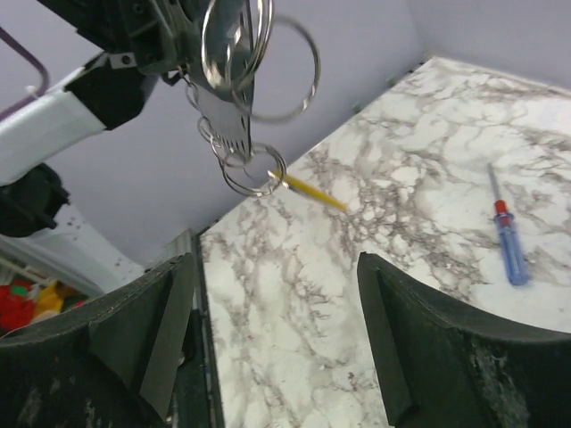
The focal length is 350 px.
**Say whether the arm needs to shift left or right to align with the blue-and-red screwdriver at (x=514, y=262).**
right

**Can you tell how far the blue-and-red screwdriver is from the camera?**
41 centimetres

